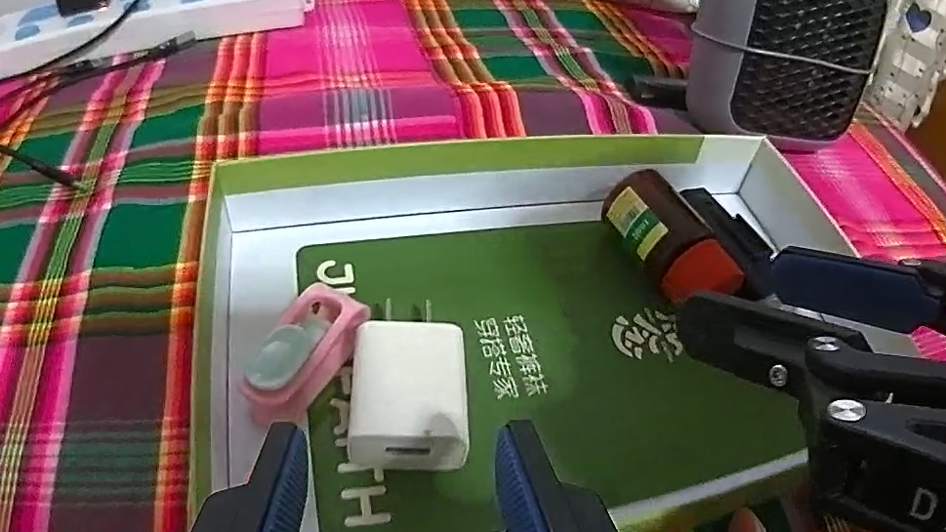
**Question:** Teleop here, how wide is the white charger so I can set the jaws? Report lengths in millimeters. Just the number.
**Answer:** 32

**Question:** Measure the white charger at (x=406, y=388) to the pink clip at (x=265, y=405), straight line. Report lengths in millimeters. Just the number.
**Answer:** 39

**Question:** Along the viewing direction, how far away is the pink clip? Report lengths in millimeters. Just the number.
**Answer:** 162

